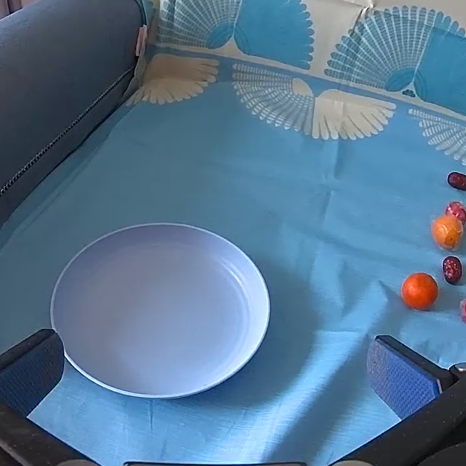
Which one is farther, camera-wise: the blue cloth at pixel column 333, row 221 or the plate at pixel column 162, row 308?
the blue cloth

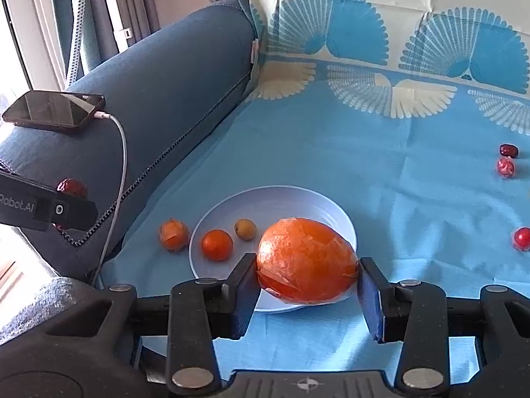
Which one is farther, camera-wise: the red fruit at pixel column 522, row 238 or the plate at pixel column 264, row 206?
the plate

